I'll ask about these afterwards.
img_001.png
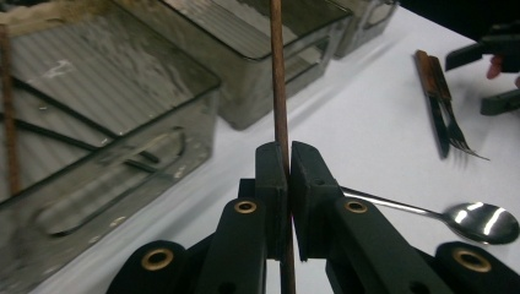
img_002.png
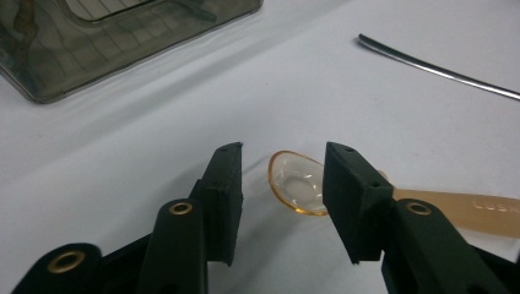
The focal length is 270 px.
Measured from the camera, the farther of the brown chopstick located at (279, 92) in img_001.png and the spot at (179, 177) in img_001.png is the spot at (179, 177) in img_001.png.
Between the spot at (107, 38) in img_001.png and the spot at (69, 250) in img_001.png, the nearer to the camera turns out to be the spot at (69, 250) in img_001.png.
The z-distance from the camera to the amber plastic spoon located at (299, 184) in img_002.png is 0.126 metres.
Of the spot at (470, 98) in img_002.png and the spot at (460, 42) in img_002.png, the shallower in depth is the spot at (470, 98) in img_002.png.
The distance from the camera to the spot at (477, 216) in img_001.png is 0.217 metres.
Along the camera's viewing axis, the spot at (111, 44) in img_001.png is 0.246 metres out.
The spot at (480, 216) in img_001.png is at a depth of 0.216 metres.
